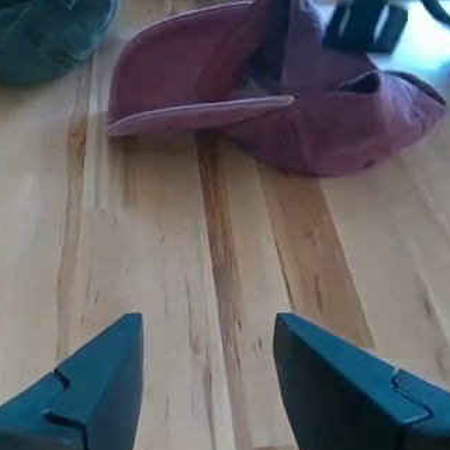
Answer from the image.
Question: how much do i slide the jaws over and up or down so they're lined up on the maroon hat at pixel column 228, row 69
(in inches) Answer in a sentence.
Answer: The alignment correction needed for the maroon hat in the tool frame is 1.5 inches right and 2.7 inches up.

